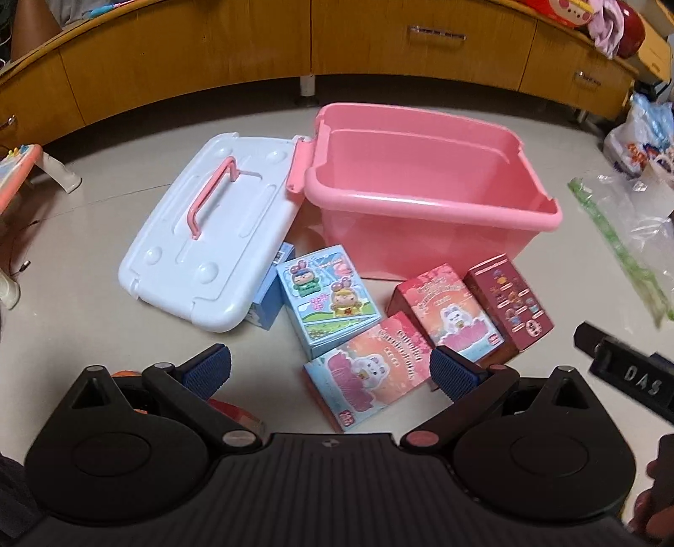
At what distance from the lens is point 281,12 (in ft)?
1.367

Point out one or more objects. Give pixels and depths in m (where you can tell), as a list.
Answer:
- pink box (451,316): 0.301 m
- maroon box (510,307): 0.291 m
- pink-and-blue box (371,370): 0.270 m
- empty pink storage bin (421,202): 0.261 m
- small toy table (25,168)
- blue box (329,299): 0.295 m

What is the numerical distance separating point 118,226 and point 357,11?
594mm

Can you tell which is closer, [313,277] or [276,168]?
[313,277]

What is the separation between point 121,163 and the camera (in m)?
0.565

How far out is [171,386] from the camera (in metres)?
0.080

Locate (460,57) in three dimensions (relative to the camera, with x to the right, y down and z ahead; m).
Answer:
(0.289, -0.480, 0.526)

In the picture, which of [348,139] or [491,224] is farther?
[348,139]

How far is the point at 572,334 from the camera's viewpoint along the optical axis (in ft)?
1.186

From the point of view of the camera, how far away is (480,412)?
69mm

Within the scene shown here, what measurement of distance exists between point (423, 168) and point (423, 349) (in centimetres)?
27.1

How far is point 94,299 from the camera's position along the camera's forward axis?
0.379m

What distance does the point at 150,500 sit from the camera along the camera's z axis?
36 mm

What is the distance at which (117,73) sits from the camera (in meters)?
0.421

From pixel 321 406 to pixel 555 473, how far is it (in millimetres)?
272

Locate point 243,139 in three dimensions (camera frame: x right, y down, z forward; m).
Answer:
(-0.129, -0.200, 0.423)

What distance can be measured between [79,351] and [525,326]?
0.570 m

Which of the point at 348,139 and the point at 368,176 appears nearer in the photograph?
the point at 348,139
